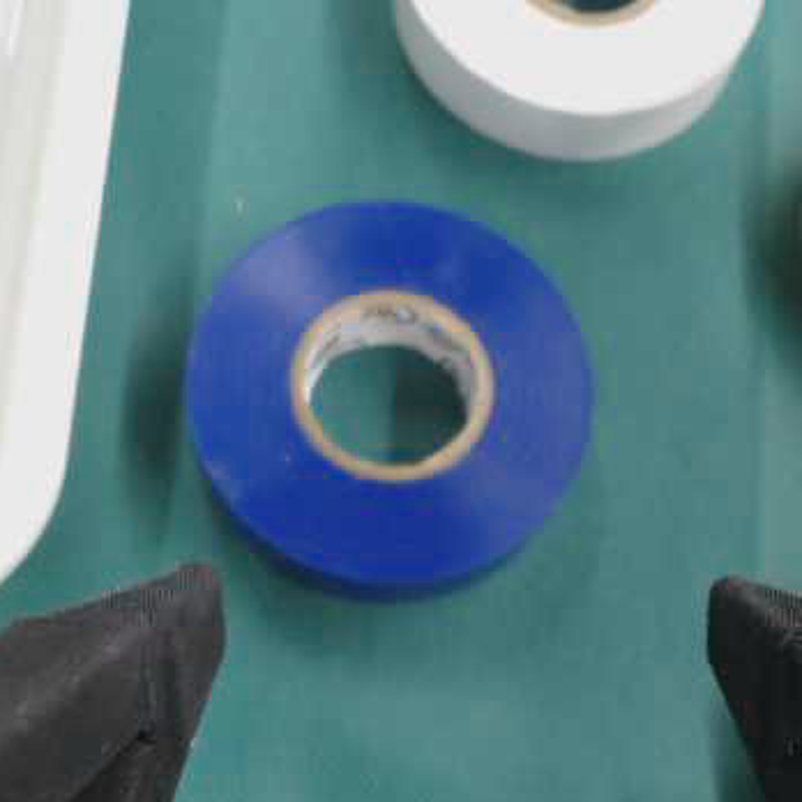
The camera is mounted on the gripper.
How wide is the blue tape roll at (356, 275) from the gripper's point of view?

7 cm.

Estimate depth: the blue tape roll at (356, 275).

27 cm.

